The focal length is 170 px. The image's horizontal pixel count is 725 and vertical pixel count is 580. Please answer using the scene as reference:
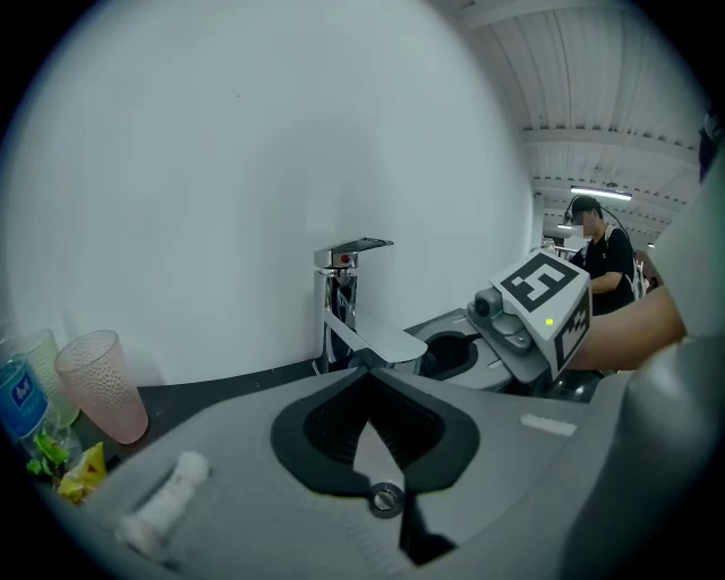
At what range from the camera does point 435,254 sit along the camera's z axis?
413 mm

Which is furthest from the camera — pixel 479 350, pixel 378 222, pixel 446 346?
pixel 378 222

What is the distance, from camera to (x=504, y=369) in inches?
3.92

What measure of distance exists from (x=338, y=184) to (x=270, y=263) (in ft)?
0.50

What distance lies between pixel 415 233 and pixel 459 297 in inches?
11.60

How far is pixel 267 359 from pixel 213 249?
164mm

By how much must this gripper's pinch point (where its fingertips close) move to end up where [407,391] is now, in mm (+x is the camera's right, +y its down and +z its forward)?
(13, -2, -35)

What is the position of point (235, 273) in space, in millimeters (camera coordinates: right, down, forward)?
(-157, -17, 179)

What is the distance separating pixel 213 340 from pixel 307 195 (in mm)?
230

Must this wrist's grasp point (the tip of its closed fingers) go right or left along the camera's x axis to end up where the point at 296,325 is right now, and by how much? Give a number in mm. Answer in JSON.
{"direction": "left", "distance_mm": 108}

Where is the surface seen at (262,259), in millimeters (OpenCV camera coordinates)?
(-129, -35, 196)

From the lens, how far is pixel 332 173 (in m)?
0.22

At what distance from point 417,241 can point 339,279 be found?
10.05 inches

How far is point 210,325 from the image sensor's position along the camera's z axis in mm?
169

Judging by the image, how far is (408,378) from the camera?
9.1 cm

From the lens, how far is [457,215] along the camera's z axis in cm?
43.9

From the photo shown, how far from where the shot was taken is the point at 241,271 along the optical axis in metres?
0.18

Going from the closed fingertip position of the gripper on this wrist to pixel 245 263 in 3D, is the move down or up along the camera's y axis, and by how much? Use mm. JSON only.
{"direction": "up", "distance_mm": 83}

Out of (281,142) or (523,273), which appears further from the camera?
(281,142)

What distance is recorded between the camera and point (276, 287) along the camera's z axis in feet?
0.70

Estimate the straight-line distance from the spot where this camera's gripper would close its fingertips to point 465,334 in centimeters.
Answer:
9.6

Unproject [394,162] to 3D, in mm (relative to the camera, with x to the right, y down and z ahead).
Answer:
(59, -242, 285)

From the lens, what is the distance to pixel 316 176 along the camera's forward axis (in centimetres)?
21.1

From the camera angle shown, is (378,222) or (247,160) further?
(378,222)

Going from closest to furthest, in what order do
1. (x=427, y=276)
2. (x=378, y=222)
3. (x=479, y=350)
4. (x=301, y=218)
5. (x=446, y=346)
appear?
(x=479, y=350)
(x=446, y=346)
(x=301, y=218)
(x=378, y=222)
(x=427, y=276)

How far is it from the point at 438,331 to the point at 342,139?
303mm
